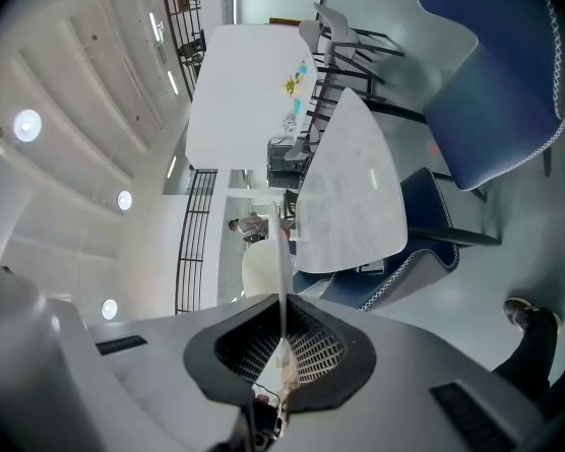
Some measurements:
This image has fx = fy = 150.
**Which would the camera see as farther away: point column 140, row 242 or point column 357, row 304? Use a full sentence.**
Of point column 140, row 242 and point column 357, row 304, the more remote from the camera is point column 140, row 242.

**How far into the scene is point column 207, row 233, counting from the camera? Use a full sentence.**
Relative to the camera, point column 207, row 233 sits at a depth of 13.8 feet.

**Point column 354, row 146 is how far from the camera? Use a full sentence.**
Looking through the camera, point column 354, row 146 is about 1.4 feet away.

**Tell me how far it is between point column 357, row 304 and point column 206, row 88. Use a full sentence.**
The actual distance between point column 357, row 304 and point column 206, row 88 is close to 12.3 feet.

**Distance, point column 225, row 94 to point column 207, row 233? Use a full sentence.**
A straight line from point column 225, row 94 to point column 207, row 233 would be 11.4 feet long.

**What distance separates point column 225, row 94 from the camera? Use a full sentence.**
The picture puts point column 225, row 94 at a depth of 7.8 feet.

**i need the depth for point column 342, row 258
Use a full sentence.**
In camera coordinates, point column 342, row 258 has a depth of 1.7 feet.

